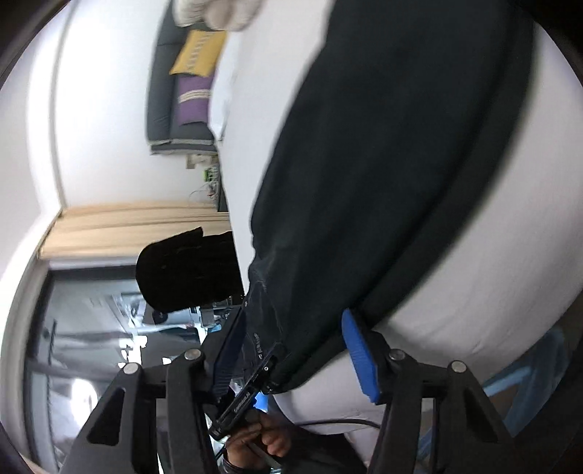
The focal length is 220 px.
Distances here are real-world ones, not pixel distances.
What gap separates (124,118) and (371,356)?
8.081 feet

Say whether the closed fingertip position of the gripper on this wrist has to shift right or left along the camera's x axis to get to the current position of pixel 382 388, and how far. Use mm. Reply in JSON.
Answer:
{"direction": "right", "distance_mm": 29}

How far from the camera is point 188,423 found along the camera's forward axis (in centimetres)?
4.1

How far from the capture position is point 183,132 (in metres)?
1.639

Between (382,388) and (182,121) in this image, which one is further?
(182,121)

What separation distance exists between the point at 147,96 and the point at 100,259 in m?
1.489

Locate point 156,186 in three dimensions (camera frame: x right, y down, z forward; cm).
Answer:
(-142.1, -69.1, 196.3)

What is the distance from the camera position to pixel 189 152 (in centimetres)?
181.0

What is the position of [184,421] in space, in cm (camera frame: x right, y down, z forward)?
(-2.8, 4.5, 4.1)

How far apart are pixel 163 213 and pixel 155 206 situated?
7.40 inches

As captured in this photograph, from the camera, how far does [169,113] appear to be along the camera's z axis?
1.491 meters

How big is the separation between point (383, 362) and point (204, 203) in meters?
2.485

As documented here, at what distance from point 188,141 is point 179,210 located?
0.749 m

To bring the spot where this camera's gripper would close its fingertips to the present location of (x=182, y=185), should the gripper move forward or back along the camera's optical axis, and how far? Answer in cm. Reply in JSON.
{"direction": "forward", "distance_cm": 194.5}

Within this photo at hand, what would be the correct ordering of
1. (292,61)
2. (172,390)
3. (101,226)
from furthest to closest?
(101,226) > (292,61) > (172,390)

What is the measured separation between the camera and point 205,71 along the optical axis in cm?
118.2

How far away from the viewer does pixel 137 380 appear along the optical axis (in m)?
0.054

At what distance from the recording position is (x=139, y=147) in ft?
5.388

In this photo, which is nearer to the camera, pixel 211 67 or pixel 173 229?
pixel 211 67

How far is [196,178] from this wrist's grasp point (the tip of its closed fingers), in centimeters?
233.3

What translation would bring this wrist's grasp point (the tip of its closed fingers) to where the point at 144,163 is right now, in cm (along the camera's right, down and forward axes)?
(-148.8, -92.9, 163.6)

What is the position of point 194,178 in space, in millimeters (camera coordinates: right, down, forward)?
(-1008, -763, 2078)

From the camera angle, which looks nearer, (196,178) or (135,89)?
(135,89)

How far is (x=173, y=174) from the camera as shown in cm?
197.4

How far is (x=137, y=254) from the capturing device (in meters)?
1.521

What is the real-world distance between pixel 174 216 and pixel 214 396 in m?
2.327

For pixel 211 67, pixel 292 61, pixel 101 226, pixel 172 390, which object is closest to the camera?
pixel 172 390
